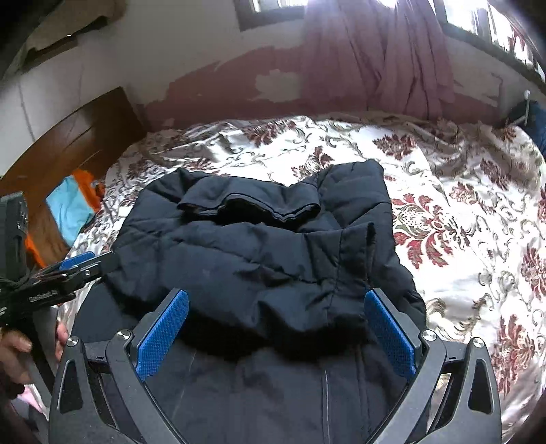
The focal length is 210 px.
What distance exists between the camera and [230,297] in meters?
0.218

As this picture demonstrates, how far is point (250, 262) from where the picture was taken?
0.824ft

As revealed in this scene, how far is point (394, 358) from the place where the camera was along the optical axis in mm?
70

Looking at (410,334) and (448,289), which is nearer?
(410,334)

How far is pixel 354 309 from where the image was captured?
6.78 inches

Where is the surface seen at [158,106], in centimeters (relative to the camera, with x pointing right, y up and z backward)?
(-72.9, 77.0, -98.2)

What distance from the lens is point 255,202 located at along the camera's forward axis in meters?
0.306

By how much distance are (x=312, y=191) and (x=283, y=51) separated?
78.4 cm

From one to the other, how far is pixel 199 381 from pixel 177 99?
4.221 feet

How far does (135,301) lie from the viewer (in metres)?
0.233

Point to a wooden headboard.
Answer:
[78,136]

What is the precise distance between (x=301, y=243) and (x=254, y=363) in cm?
16.1

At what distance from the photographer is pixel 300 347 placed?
0.640 ft

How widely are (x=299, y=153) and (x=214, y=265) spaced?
1.423ft

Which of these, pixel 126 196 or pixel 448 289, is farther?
pixel 126 196

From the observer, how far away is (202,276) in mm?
229

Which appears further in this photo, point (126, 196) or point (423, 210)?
point (126, 196)

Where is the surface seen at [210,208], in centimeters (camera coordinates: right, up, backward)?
(-10.4, 3.5, -32.0)
